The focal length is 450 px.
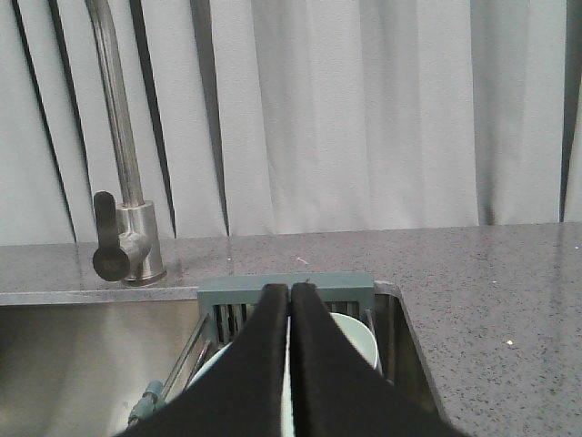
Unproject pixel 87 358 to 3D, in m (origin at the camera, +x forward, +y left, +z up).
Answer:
(0.541, 0.242, -0.183)

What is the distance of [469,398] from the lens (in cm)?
30.3

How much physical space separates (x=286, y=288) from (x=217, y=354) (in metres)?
0.329

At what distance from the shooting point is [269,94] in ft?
2.153

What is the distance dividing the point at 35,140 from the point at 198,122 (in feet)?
0.848

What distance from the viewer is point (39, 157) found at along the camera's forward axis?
69.3cm

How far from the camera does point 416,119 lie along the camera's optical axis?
656 millimetres

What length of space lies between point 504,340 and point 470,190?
339mm

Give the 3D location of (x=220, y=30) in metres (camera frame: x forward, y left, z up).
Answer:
(0.611, 0.094, 0.237)

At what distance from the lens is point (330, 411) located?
63 mm

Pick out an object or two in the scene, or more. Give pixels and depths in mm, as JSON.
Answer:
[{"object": "plate", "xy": [359, 335], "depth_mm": 388}]

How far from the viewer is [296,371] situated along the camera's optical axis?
0.089m

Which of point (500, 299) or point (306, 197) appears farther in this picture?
point (306, 197)

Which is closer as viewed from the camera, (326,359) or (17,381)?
(326,359)

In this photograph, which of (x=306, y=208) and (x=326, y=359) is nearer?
(x=326, y=359)

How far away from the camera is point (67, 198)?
2.288 ft

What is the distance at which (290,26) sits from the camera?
2.041ft

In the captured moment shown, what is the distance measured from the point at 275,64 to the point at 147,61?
181 mm
